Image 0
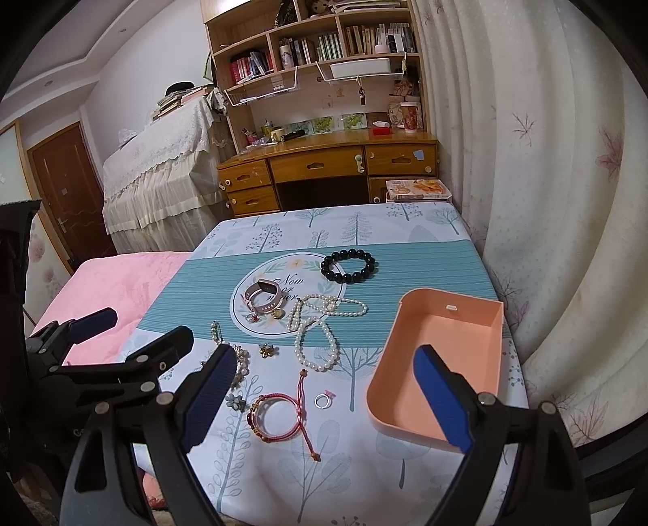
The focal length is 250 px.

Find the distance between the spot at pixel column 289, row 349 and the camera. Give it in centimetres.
32.0
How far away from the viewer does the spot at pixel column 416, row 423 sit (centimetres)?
21.3
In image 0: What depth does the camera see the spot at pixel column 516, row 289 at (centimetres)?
42.3
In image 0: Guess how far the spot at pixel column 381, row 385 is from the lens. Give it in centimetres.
24.7
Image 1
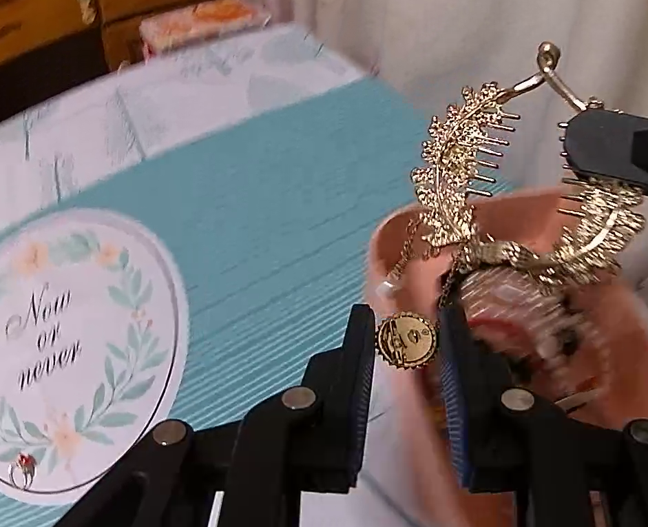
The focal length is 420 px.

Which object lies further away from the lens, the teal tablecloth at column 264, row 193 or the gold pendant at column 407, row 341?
teal tablecloth
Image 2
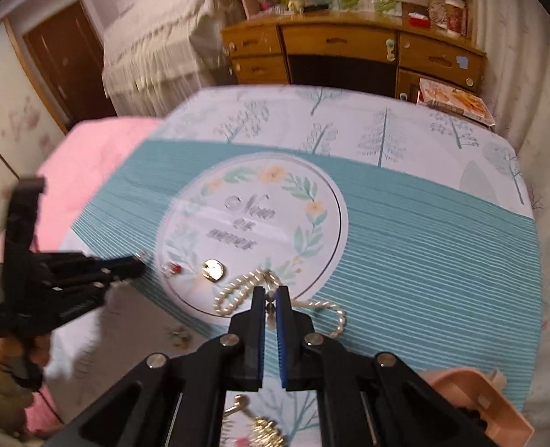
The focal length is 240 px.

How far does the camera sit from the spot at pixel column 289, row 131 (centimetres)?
31.0
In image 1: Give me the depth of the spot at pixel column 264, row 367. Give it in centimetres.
21.8
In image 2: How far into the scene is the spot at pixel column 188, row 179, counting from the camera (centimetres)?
29.5
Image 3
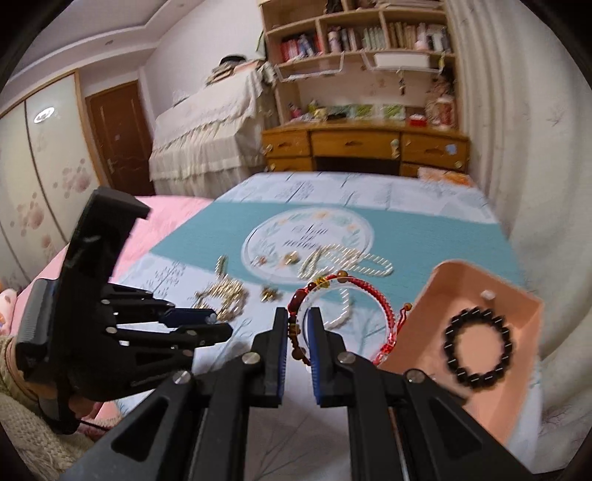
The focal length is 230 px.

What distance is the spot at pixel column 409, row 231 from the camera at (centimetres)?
32.2
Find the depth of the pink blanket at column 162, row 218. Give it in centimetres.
90.5
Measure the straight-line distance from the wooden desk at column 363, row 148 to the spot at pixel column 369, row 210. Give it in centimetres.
81.4
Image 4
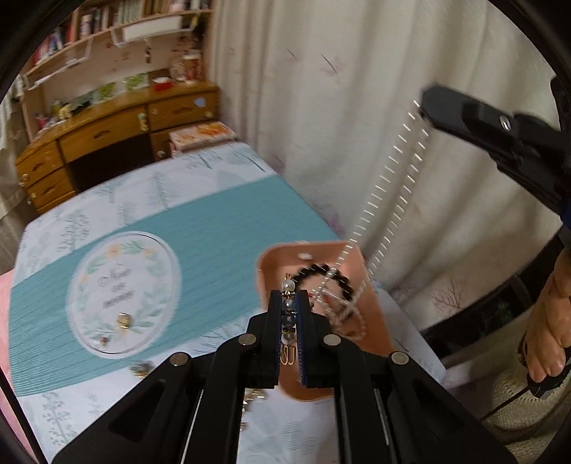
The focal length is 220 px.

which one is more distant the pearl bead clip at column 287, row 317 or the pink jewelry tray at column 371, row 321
pink jewelry tray
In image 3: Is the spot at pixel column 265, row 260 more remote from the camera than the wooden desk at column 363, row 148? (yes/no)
No
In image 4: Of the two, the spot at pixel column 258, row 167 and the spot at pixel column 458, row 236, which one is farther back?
spot at pixel column 258, row 167
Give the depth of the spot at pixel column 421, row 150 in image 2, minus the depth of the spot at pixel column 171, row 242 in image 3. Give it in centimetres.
-18.3
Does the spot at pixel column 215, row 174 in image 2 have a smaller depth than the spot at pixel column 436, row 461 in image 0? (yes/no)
No
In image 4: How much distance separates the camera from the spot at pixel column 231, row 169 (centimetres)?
43.9
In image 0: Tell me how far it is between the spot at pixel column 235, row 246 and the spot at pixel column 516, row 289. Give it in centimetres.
65.8
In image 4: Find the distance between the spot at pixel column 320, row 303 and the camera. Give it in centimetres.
26.0
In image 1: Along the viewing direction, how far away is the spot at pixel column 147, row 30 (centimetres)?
71.9
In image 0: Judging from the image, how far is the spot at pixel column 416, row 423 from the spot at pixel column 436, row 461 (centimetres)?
5.0
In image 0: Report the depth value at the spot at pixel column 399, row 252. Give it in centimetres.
43.8
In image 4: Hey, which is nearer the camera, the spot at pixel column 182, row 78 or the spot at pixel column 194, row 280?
spot at pixel column 194, row 280
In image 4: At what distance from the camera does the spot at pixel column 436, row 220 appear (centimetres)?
23.1
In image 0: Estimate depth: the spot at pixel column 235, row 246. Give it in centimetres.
56.9
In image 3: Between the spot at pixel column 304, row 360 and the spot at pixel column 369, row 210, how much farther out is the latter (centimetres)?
27.3
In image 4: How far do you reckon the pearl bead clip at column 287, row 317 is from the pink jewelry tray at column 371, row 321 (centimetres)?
16.6
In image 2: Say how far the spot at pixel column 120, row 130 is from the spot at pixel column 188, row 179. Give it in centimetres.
83.2
